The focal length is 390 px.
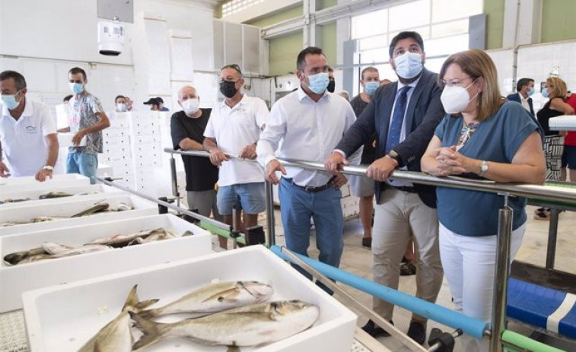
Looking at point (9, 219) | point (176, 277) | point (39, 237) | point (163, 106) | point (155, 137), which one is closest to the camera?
point (176, 277)

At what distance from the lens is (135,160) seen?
616 cm

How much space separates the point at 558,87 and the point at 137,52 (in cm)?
797

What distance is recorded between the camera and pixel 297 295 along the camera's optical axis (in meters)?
0.90

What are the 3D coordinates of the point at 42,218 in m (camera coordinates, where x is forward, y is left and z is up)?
(1.72, 1.08, -0.19)

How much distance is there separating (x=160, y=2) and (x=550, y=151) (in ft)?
33.3

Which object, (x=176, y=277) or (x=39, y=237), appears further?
(x=39, y=237)

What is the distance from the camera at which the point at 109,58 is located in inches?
382

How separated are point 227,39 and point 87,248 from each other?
38.7ft

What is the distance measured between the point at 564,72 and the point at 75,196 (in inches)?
299

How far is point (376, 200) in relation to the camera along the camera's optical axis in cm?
202

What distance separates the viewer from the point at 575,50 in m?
6.50

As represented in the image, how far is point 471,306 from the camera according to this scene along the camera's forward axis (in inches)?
58.1

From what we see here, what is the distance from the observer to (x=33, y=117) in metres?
3.14

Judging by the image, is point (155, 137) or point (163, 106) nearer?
point (155, 137)

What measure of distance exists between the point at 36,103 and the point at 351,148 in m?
2.66

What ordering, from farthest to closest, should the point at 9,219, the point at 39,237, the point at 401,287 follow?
the point at 401,287, the point at 9,219, the point at 39,237

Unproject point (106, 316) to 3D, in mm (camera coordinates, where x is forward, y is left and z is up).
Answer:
(898, 418, -325)

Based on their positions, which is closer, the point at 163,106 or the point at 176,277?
the point at 176,277

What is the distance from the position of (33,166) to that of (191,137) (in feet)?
4.40

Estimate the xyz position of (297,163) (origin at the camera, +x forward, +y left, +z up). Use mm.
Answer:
(1783, -42, 56)

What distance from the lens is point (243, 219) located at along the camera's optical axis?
3.29 meters

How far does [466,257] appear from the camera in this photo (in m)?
1.46
